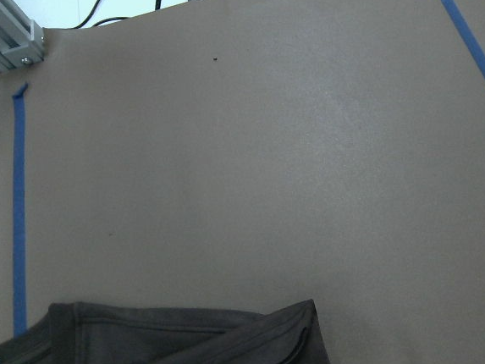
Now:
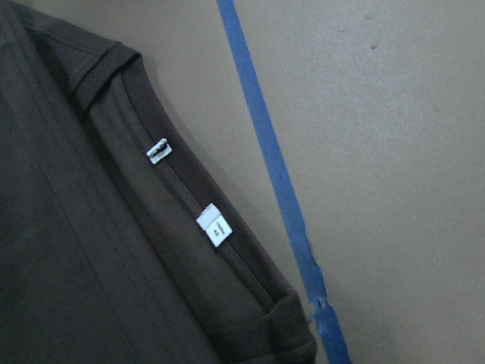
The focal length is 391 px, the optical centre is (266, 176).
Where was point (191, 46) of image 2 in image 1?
out of view
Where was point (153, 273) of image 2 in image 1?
out of view
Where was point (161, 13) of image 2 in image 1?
out of view
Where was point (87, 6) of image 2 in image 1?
out of view
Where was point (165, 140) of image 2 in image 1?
out of view
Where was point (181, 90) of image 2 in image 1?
out of view
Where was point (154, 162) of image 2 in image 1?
out of view
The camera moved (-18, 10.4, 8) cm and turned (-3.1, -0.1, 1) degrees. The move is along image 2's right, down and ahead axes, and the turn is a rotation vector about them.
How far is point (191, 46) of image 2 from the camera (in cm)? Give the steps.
Same point in image 1: out of view, so can't triangulate
Depth by eye ≈ 24.3 cm
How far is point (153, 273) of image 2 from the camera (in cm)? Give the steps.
Same point in image 1: out of view, so can't triangulate
Depth by eye ≈ 18.6 cm
